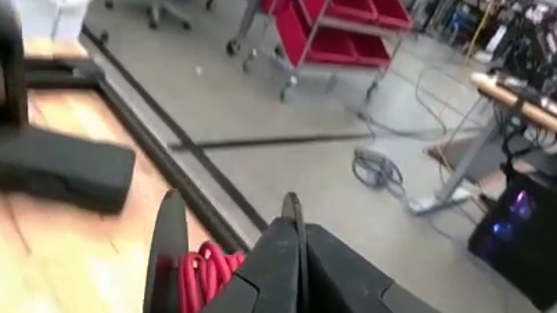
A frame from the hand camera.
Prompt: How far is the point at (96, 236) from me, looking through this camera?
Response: It's about 43.5 cm away.

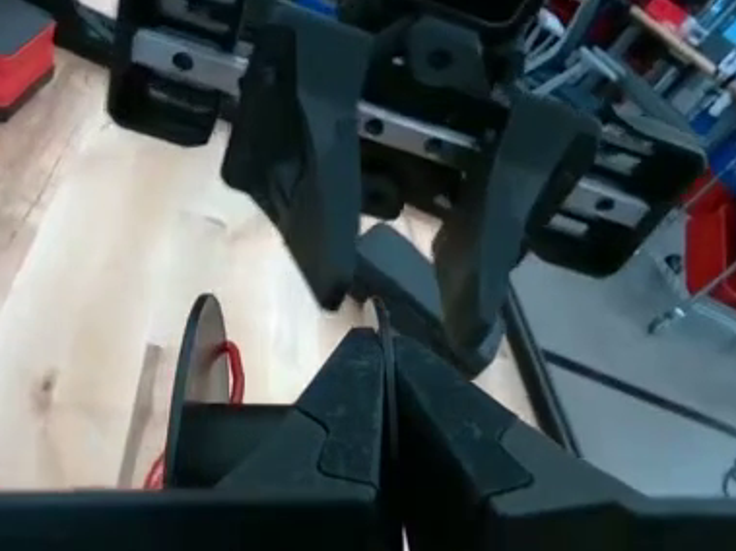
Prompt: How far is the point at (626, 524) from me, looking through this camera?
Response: It's about 3.9 cm away.

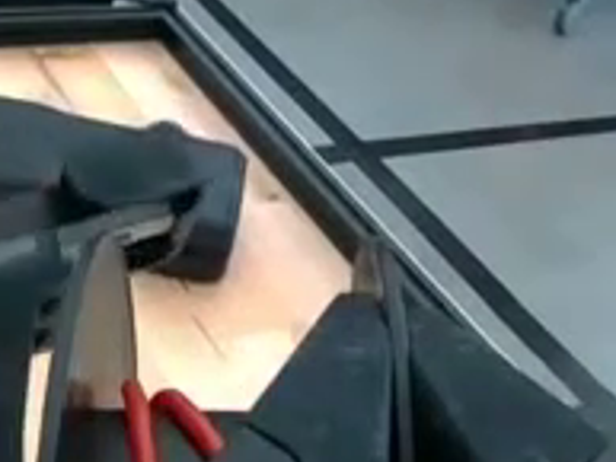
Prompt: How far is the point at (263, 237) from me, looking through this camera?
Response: It's about 59.8 cm away.

